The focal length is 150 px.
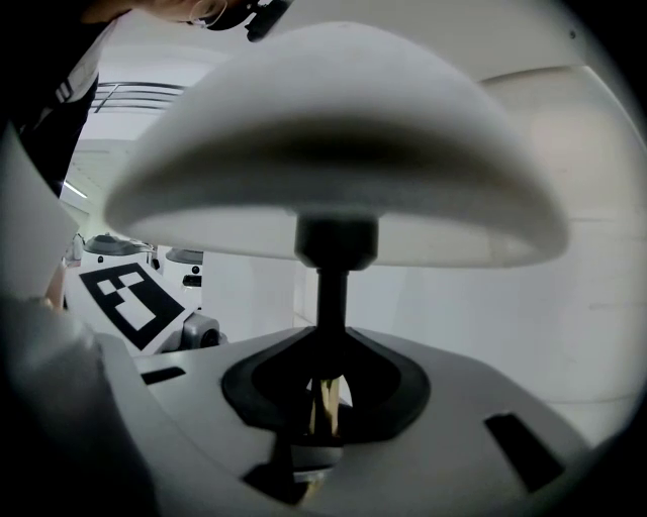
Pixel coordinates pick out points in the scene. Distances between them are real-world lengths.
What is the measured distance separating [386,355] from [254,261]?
0.344 meters

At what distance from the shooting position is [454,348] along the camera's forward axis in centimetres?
13.2

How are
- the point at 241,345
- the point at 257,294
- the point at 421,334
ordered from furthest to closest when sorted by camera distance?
the point at 257,294 > the point at 421,334 > the point at 241,345

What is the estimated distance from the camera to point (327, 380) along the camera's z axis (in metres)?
0.090

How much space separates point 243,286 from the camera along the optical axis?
32.1 centimetres

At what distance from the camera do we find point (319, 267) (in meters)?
0.096

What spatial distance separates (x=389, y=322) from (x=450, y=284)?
0.337 ft

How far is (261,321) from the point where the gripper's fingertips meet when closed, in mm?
302

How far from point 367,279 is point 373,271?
19 mm

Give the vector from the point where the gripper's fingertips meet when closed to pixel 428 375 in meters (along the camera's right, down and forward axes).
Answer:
(0.047, -0.005, -0.062)

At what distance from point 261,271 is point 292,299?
114 mm

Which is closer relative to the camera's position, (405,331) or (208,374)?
(208,374)

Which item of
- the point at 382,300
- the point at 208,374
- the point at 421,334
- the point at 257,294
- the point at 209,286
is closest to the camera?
the point at 208,374

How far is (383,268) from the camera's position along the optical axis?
0.229 metres

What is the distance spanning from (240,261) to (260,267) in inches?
1.95

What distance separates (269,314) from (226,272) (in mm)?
145

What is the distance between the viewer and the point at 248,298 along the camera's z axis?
326 mm

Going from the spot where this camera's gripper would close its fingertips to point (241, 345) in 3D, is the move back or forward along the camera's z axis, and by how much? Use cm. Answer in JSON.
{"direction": "back", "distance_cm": 3.7}

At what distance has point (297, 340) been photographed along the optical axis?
0.266 feet

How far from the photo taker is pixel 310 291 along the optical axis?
1.266ft

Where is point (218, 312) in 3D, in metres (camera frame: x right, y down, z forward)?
(-0.241, 0.128, 0.284)

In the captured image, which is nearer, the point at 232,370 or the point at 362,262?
the point at 232,370

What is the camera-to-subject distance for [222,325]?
0.286 meters

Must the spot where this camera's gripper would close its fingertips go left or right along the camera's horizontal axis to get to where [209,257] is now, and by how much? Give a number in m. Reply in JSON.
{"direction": "left", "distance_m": 0.247}

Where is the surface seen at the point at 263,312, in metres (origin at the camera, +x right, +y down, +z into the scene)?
(-0.158, 0.142, 0.345)

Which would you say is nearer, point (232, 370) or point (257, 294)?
point (232, 370)

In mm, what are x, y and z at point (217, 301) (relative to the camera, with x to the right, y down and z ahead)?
(-241, 103, 285)
